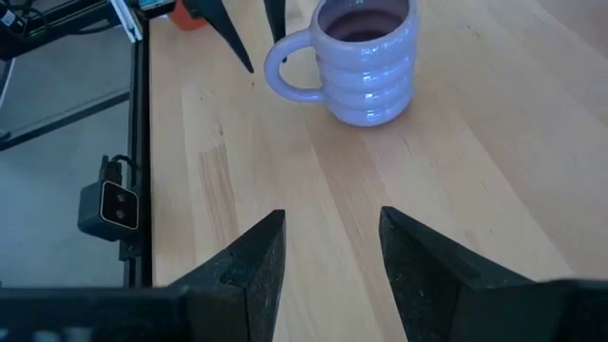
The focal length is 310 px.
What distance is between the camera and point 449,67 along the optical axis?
0.33m

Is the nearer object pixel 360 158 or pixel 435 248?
pixel 435 248

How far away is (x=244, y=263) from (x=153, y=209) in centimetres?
30.8

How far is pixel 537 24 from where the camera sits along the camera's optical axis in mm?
324

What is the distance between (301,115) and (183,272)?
20.0 cm

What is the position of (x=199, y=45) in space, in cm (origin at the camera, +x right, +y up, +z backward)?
(-15.6, 18.9, -45.4)

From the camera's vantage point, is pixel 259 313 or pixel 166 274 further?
pixel 166 274

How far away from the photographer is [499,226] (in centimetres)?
24.2

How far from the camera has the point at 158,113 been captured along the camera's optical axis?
40.7 centimetres

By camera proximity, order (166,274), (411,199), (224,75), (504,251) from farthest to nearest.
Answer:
(224,75) > (166,274) > (411,199) > (504,251)

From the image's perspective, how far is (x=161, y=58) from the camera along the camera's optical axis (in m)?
0.46

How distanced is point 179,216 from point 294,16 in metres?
0.31

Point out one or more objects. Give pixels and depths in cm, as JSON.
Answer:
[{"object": "mug", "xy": [366, 58], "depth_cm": 22.6}]

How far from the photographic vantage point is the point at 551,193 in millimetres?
245

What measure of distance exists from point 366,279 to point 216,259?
20.4cm

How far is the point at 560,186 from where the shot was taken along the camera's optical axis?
0.24m

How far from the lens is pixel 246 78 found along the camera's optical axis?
0.39 m

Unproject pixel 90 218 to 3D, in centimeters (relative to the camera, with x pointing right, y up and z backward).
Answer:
(-19.2, -4.1, -27.5)
